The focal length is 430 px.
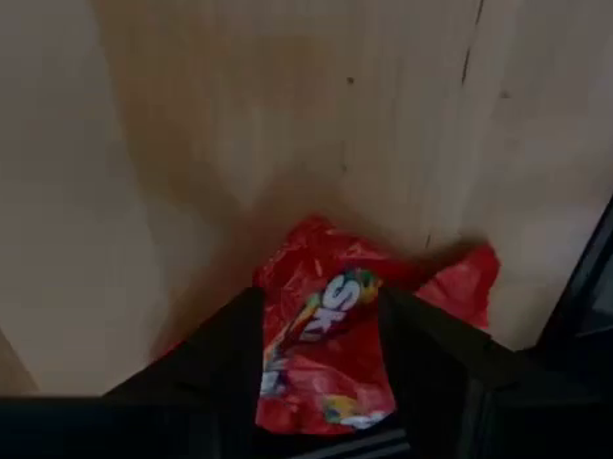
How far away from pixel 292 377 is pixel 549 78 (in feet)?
0.346

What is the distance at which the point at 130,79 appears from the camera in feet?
0.273

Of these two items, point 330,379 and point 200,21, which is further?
point 330,379

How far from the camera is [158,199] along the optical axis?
100 millimetres

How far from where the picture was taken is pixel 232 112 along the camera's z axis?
0.307 feet

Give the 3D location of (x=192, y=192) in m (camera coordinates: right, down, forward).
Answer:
(-0.028, -0.009, 0.101)

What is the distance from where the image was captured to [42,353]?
115 mm

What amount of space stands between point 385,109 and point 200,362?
0.073 metres

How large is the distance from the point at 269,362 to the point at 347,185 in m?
0.053

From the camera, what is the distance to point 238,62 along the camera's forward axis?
88 millimetres

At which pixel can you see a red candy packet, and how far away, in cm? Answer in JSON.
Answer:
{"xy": [313, 374], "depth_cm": 12.0}

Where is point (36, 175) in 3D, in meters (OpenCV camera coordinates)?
(-0.059, -0.012, 0.088)

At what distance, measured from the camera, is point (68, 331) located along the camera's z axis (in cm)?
11.4

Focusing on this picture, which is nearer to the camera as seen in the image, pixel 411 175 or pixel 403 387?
pixel 403 387

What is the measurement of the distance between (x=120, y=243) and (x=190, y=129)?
1.37 inches

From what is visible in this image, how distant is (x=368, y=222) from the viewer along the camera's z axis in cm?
12.3

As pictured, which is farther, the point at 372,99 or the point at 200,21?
the point at 372,99

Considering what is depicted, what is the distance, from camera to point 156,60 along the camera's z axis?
83 millimetres
